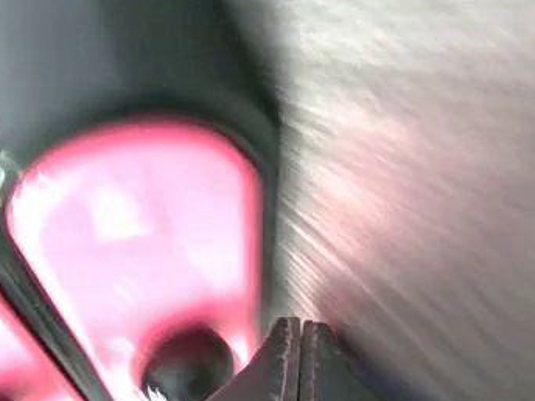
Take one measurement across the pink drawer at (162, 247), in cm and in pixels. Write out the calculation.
True size ~ 5.2 cm
Edge pixels: (60, 312), (259, 187)
Apparent size = sqrt((259 - 60)**2 + (312 - 187)**2) = 235 px
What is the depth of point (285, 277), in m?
0.149
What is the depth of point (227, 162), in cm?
11.7
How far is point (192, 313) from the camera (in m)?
0.150
